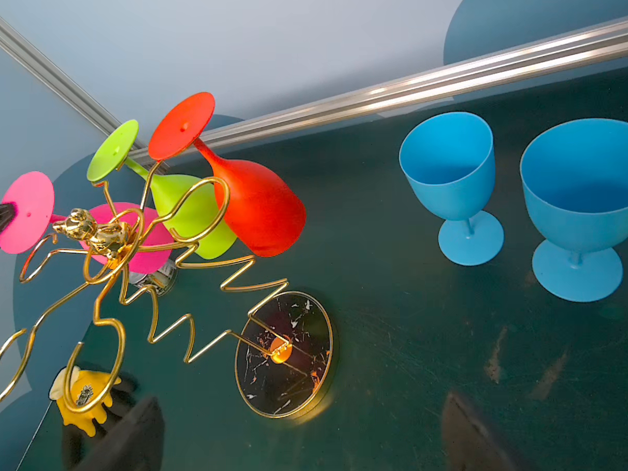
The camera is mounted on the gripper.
For point (101,245) and point (383,88), which is farther from the camera? Tell me briefly.
The farther one is point (383,88).

In this image, which is closer: point (4,105) or point (501,276)? Tell me briefly.
Point (501,276), it seems.

which one is more distant point (576,52) or point (160,283)
Tell me briefly.
It would be point (160,283).

Estimate depth: point (291,389). Tell me briefly.
Roughly 17.9 inches.

What's the straight distance from point (576,52) over to point (160,283)? Tell me briefly.
Straight line: 28.9 inches.

